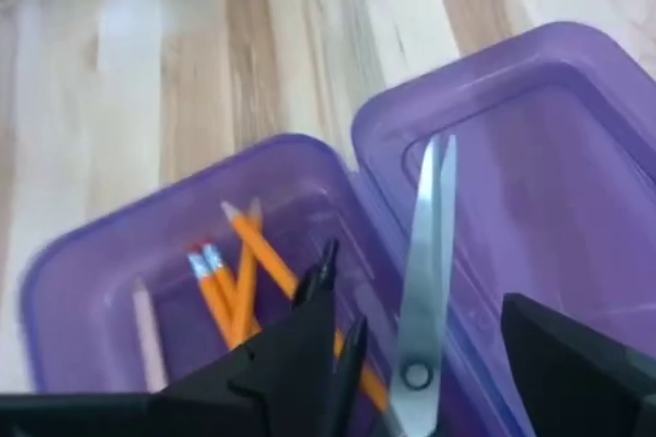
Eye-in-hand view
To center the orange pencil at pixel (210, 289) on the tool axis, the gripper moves 9 cm left and 3 cm down.
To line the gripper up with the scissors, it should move 0 cm left and 5 cm down.
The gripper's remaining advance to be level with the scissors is 1 cm.
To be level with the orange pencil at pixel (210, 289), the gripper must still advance 7 cm.
